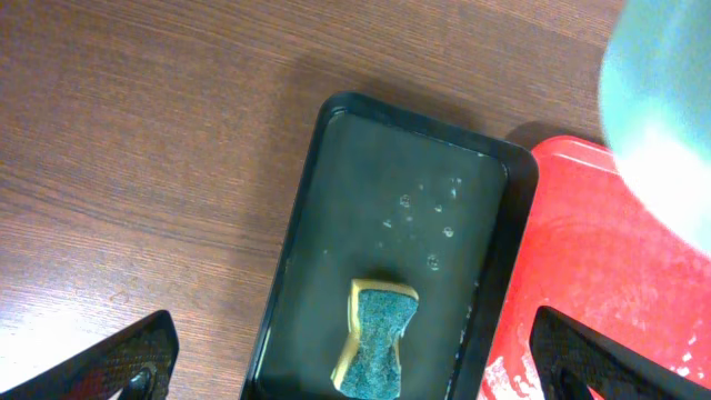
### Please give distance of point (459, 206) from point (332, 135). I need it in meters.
Approximately 0.131 meters.

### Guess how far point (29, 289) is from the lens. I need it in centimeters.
Approximately 28.4 centimeters.

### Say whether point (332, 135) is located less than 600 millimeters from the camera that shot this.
Yes.

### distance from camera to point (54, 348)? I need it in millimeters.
Approximately 287 millimeters.

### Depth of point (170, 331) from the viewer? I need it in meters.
Approximately 0.093 meters.

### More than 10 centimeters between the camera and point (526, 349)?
Yes.

